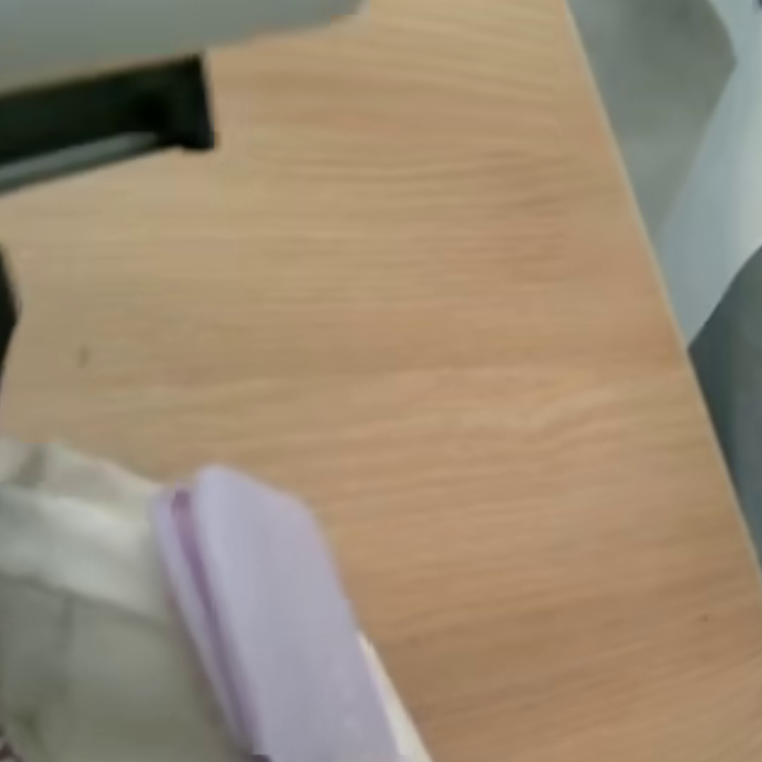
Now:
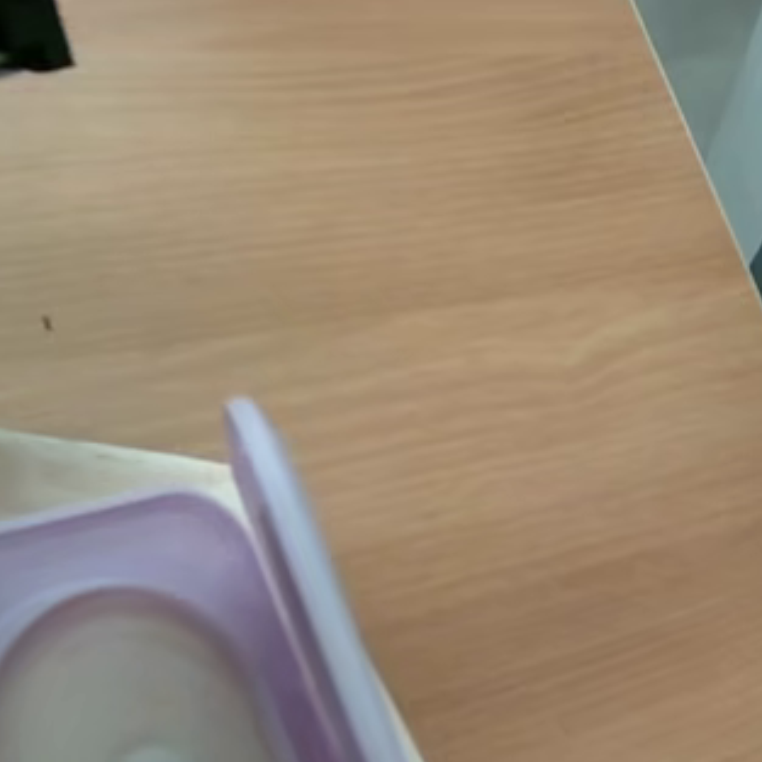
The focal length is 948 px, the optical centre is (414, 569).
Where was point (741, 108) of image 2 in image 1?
[689, 217]
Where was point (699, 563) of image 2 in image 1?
[632, 611]
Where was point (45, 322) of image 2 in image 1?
[82, 355]
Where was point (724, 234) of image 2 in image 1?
[668, 325]
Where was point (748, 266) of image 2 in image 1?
[687, 355]
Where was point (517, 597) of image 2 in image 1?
[477, 630]
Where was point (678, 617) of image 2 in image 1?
[611, 657]
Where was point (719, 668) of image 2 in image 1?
[644, 704]
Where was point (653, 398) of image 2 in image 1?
[601, 464]
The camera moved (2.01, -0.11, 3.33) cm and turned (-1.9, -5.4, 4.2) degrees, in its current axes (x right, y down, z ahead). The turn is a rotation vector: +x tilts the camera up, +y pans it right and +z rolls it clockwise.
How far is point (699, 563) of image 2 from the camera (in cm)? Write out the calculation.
Same point in image 1: (632, 611)
Lens distortion: small
Corrected for the turn = (632, 611) rotated by (1.9, 5.4, -4.2) degrees = (730, 560)
Parallax in x = 730 - 699 = 31 px
Pixels from centre = 730 - 414 = 316 px
Depth = (focal length × move right - pixels from centre × move ahead) / parallax = (948 × 2.01 - 316 × 3.33) / 31 = (1905.48 - 1052.28) / 31 = 853.2 / 31 = 27.5 cm
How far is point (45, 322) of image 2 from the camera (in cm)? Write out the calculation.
Same point in image 1: (82, 355)
Lens distortion: small
Corrected for the turn = (82, 355) rotated by (1.9, 5.4, -4.2) degrees = (162, 350)
Parallax in x = 162 - 45 = 117 px
Pixels from centre = 162 - 414 = -252 px
Depth = (focal length × move right - pixels from centre × move ahead) / parallax = (948 × 2.01 - (-252) × 3.33) / 117 = (1905.48 - (-839.16)) / 117 = 2744.64 / 117 = 23.5 cm
